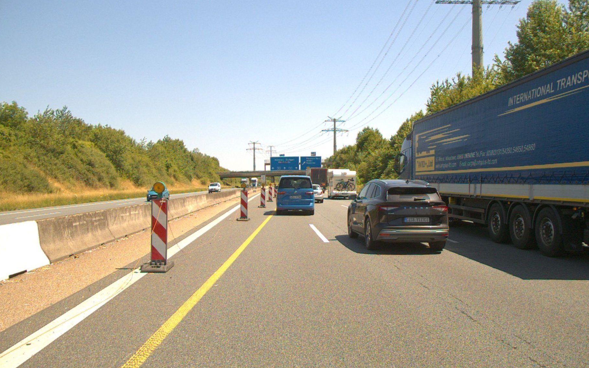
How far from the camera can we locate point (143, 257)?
1074 centimetres

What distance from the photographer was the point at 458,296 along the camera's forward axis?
7.13m

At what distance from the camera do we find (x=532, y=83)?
39.6 feet

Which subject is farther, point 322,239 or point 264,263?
point 322,239

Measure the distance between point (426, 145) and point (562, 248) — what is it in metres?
9.54

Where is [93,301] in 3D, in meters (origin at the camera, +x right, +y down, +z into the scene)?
(-2.60, 1.45, 6.79)

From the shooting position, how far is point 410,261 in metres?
10.5

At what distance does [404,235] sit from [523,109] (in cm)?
453

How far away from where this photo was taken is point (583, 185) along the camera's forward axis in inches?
396

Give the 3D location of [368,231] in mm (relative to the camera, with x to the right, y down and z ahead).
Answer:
(1771, 1088, 12433)

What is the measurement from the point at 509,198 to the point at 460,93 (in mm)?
47566

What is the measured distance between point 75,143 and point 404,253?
77363 millimetres

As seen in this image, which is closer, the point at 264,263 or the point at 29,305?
the point at 29,305

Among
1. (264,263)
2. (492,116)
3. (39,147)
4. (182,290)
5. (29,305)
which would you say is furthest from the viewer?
(39,147)

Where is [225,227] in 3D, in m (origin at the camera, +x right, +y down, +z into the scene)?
(-2.38, 1.44, 17.97)

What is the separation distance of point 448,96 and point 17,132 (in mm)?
52446

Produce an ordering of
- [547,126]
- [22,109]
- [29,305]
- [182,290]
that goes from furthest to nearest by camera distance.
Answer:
[22,109] → [547,126] → [182,290] → [29,305]

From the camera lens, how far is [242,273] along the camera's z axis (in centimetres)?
900

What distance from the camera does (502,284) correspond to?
814cm

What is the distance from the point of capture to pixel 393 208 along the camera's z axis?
1117 cm

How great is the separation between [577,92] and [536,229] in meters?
3.23

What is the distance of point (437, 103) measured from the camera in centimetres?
6574
